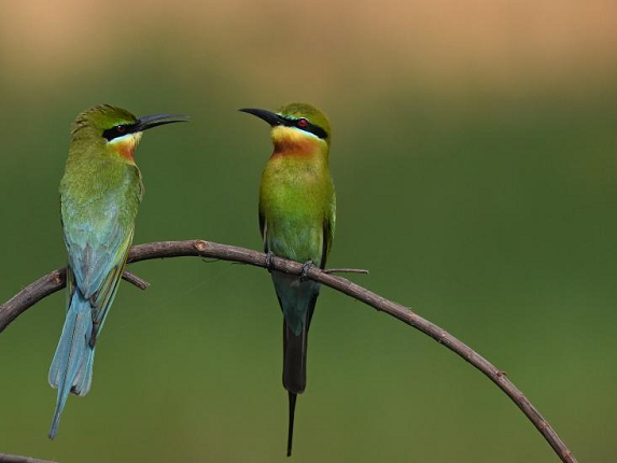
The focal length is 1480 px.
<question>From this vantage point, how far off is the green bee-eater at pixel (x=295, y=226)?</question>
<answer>approximately 111.0 centimeters</answer>
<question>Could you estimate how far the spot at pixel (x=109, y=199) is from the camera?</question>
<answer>approximately 97.1 centimeters</answer>
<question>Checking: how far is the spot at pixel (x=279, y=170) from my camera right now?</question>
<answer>approximately 110.3 centimeters</answer>
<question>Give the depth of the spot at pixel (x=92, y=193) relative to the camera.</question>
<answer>approximately 97.2 centimeters</answer>
